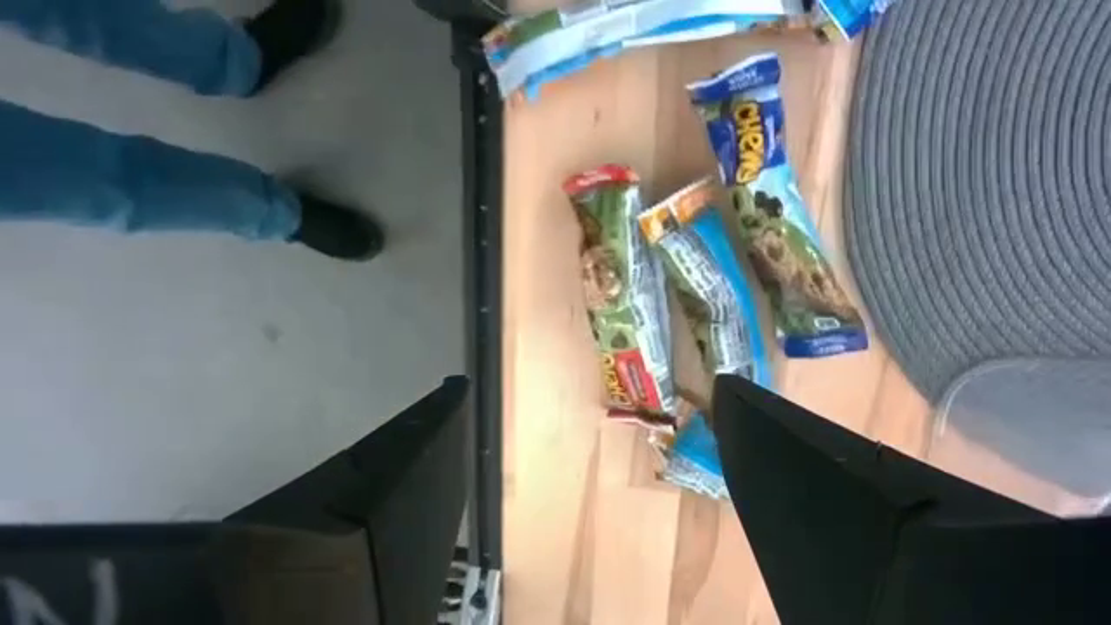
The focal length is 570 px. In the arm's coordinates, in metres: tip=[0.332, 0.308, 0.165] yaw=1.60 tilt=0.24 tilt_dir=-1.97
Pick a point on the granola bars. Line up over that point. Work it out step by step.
Granola bars: pixel (695, 297)
Where the gripper would land: (651, 260)
Error right in the picture ≈ 0.020 m
Error up in the picture ≈ -0.017 m
Picture right, in the arm's axes = (cos(yaw), sin(yaw)) = (cos(1.60), sin(1.60)) = (-0.029, 1.000)
Picture up, in the arm's axes = (-sin(yaw), cos(yaw)) = (-1.000, -0.029)
Move = error right * picture right + error up * picture up = 0.020 * (-0.029, 1.000) + (-0.017) * (-1.000, -0.029) = (0.016, 0.020) m
Goal = tip + move = (0.332, 0.308) + (0.016, 0.020) = (0.348, 0.328) m
Distance to move = sqrt(0.016^2 + 0.020^2) = 0.026 m
Lined up before the move (within 0.02 m)? 0.026 >= 0.02, so no
